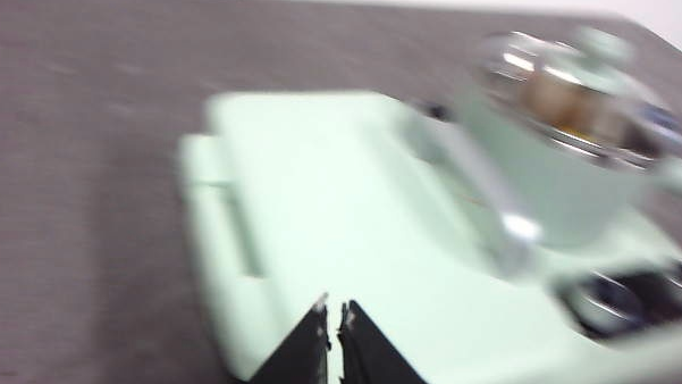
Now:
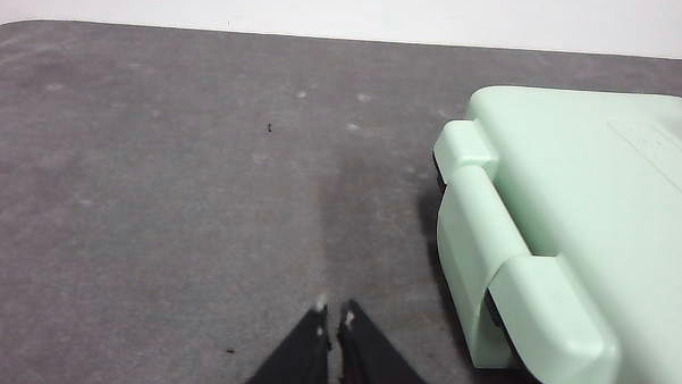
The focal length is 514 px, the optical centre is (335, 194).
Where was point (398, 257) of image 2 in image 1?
[162, 252]
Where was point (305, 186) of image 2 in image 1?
[70, 188]
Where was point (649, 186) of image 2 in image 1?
[331, 202]
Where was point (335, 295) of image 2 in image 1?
[102, 304]
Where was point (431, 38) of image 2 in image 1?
out of view
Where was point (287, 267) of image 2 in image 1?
[56, 282]
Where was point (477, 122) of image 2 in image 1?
[213, 138]
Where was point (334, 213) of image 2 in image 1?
[100, 214]
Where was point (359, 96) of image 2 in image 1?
[120, 66]
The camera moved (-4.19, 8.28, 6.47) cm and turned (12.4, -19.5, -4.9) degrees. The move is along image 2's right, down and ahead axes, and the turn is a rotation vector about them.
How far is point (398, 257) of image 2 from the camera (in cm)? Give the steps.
Same point in image 1: (162, 252)
Lens distortion: small
Without the rotation = (162, 252) rotated by (-12.4, 19.5, 4.9) degrees = (331, 356)
Shift in y = 356 - 257 = 99 px
Pixels from centre = 356 - 194 = 162 px
Depth = (focal length * move down - pixels from centre * move ahead) / shift = (514 * 8.28 - 162 * 6.47) / 99 = (4255.92 - 1048.14) / 99 = 3207.78 / 99 = 32.4 cm
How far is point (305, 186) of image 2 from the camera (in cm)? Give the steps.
Same point in image 1: (70, 188)
Lens distortion: small
Without the rotation = (70, 188) rotated by (-12.4, 19.5, 4.9) degrees = (259, 283)
Shift in y = 283 - 186 = 97 px
Pixels from centre = 283 - 194 = 89 px
Depth = (focal length * move down - pixels from centre * move ahead) / shift = (514 * 8.28 - 89 * 6.47) / 97 = (4255.92 - 575.83) / 97 = 3680.09 / 97 = 37.9 cm
